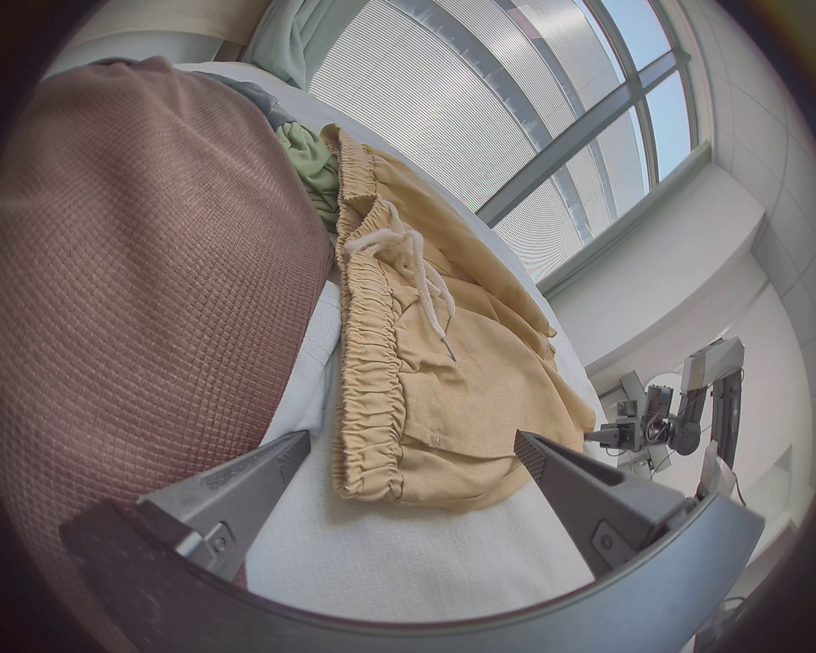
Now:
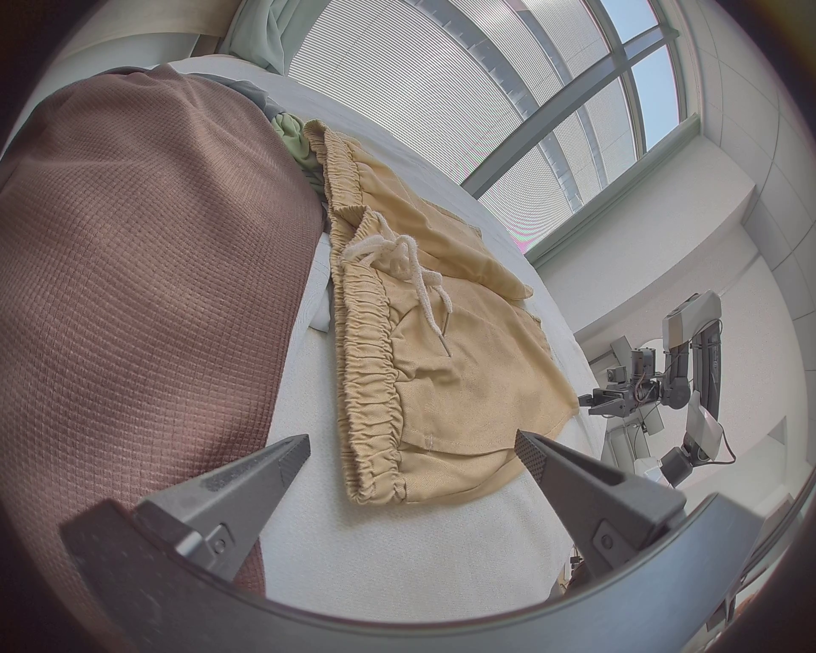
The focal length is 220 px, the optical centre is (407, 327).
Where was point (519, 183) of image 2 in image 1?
[531, 213]
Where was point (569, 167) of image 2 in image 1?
[579, 197]
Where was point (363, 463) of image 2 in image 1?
moved
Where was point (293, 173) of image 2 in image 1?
[296, 194]
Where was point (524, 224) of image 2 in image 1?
[534, 255]
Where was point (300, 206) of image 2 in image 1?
[300, 241]
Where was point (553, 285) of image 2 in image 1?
[562, 317]
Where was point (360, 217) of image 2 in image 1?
moved
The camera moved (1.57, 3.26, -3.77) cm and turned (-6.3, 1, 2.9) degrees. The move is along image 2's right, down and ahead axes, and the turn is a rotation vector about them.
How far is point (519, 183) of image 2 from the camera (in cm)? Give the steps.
In image 1: (531, 213)
Lens distortion: too large to triangulate
Estimated depth: about 131.7 cm
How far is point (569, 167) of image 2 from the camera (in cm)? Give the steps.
In image 1: (579, 197)
Lens distortion: too large to triangulate
Estimated depth: about 122.0 cm
